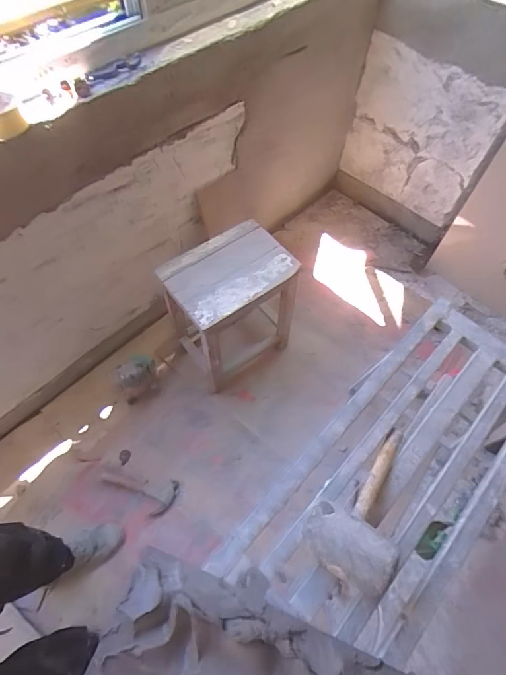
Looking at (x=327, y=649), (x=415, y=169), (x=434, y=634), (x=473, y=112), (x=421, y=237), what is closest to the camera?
(x=327, y=649)

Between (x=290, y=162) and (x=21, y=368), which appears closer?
(x=21, y=368)

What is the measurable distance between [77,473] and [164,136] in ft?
3.175

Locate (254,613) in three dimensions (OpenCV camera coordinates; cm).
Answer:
(0.2, 38.3, 54.5)

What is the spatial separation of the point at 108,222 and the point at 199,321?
1.160 ft

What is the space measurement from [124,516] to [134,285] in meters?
0.697

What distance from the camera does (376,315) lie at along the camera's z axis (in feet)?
4.997

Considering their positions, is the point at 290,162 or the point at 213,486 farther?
the point at 290,162

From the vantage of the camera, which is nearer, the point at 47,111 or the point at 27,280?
the point at 47,111

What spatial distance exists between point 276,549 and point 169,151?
93.4 cm

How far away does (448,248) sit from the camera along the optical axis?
62.69 inches

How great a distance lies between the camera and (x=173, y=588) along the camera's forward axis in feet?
1.803

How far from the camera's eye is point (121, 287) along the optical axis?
1.219m

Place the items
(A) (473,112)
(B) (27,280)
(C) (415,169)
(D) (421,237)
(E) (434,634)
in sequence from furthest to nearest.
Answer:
(D) (421,237) → (C) (415,169) → (A) (473,112) → (E) (434,634) → (B) (27,280)

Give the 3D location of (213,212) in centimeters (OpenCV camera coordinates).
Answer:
(-14.7, -46.9, 147.4)

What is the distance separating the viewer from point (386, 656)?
538 mm

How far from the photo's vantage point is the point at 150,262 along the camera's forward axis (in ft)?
4.018

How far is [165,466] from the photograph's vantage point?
121.4cm

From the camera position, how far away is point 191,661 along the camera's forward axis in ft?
1.677

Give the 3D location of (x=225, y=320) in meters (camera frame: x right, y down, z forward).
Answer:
(-0.073, -0.045, 1.048)

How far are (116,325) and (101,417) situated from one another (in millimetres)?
307

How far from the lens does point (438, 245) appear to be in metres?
1.607

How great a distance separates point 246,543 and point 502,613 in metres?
0.874
